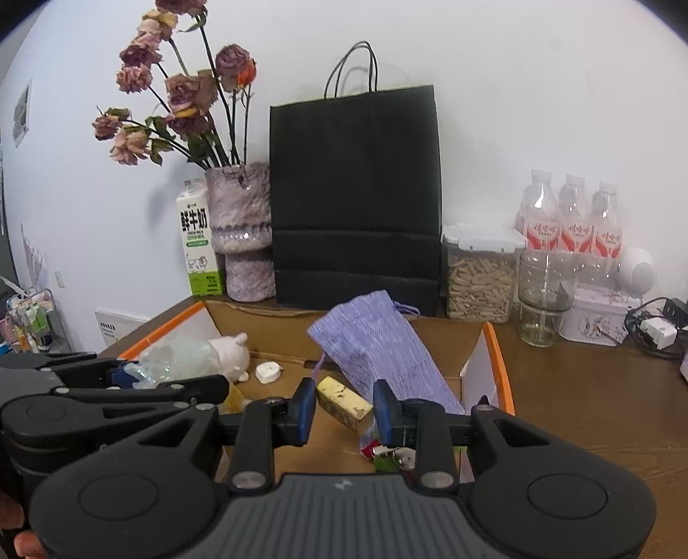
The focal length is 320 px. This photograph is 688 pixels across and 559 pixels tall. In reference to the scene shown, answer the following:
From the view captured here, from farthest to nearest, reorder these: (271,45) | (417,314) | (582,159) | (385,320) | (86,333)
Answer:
(86,333)
(271,45)
(582,159)
(417,314)
(385,320)

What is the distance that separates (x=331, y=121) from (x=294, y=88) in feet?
0.574

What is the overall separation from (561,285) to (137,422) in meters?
0.476

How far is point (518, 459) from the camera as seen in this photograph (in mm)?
58

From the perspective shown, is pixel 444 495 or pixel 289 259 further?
pixel 289 259

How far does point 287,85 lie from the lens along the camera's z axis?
18.69 inches

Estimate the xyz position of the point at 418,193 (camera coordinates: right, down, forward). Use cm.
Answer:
(9.5, -15.1, 38.5)

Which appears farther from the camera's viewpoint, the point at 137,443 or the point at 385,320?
the point at 385,320

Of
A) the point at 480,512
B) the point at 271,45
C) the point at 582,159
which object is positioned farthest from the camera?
the point at 271,45

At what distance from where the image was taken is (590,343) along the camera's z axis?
0.352m

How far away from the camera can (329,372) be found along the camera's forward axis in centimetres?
34.9

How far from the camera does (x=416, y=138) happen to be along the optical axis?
1.165 feet

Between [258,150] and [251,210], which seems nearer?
[251,210]

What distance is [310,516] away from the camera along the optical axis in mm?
46

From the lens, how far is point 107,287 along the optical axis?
91.7cm

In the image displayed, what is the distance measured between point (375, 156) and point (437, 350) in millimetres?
262

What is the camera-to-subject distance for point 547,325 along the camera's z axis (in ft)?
1.197

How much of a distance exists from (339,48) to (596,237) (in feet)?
1.729

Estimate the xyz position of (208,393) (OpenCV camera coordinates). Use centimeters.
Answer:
(-7.2, 4.4, 15.4)

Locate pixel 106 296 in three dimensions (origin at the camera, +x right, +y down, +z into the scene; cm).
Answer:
(-87.7, -5.4, 94.1)

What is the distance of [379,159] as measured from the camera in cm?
38.9

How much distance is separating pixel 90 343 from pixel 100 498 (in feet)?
5.269

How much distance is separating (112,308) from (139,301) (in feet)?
0.752
